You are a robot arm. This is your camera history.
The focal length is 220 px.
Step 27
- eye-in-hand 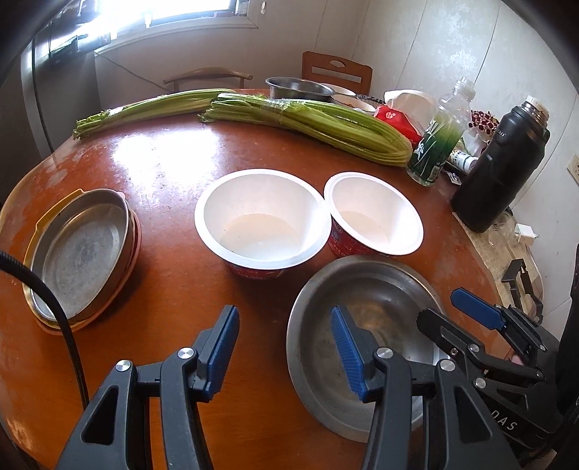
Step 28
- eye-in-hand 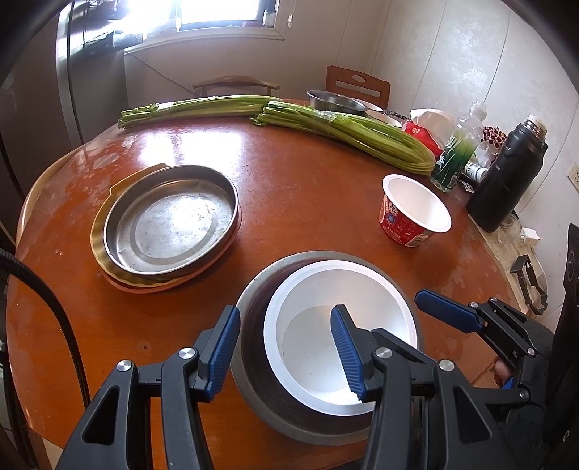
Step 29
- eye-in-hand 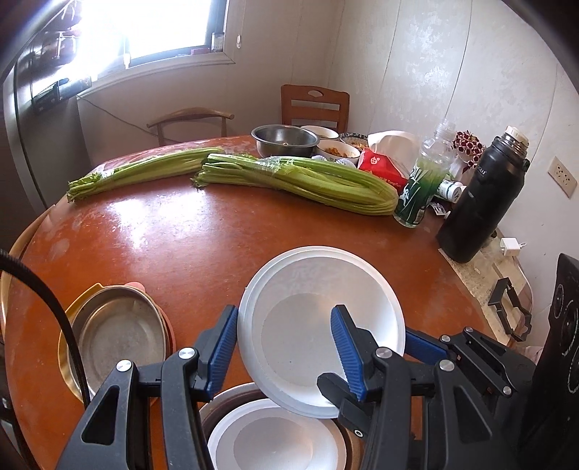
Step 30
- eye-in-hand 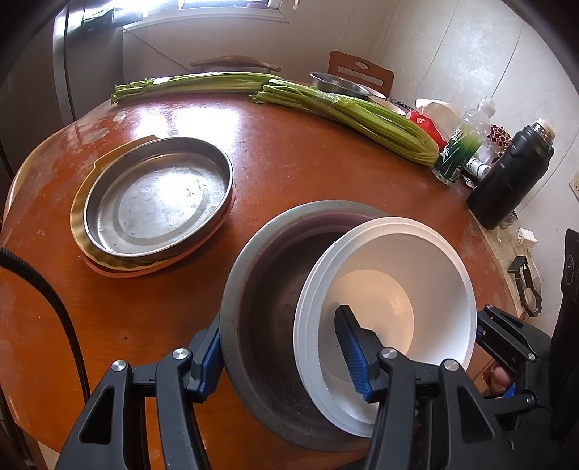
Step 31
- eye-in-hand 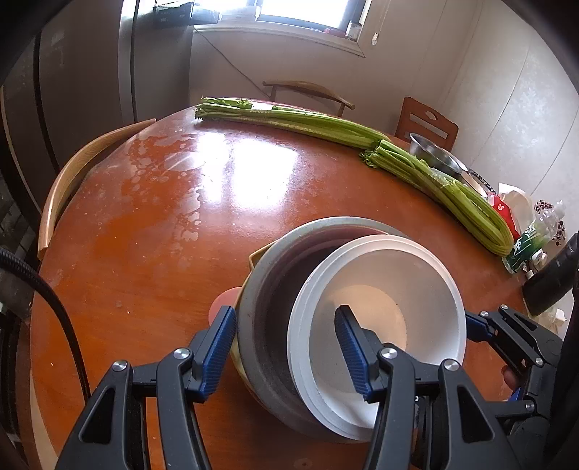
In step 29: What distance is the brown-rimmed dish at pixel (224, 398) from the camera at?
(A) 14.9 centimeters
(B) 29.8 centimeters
(A) 14.9 centimeters

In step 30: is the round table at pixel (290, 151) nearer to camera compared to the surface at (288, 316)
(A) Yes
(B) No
(B) No

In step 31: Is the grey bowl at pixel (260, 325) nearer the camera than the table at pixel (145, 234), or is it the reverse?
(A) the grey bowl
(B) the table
(A) the grey bowl

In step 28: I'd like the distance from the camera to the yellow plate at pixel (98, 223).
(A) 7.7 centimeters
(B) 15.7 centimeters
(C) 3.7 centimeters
(B) 15.7 centimeters

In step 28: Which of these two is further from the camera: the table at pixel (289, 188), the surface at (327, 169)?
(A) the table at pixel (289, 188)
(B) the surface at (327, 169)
(B) the surface at (327, 169)

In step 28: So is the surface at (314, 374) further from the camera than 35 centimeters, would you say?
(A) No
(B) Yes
(A) No

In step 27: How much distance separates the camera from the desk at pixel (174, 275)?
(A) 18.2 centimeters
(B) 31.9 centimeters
(A) 18.2 centimeters

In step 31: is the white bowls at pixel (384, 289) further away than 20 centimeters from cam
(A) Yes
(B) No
(B) No

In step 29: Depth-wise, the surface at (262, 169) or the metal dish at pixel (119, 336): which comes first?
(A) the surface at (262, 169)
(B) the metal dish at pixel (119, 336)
(B) the metal dish at pixel (119, 336)

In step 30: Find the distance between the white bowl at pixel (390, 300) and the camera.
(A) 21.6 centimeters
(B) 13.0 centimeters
(B) 13.0 centimeters

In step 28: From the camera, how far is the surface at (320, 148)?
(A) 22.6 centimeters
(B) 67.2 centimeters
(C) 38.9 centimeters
(C) 38.9 centimeters

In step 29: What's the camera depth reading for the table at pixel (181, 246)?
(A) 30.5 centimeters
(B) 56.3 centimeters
(A) 30.5 centimeters

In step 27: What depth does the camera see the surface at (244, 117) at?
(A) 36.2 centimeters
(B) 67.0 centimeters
(A) 36.2 centimeters

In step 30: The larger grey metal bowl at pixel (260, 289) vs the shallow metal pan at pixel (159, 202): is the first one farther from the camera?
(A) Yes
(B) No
(B) No

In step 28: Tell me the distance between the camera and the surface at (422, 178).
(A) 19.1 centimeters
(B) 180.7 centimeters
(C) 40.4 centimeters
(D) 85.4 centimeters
(C) 40.4 centimeters

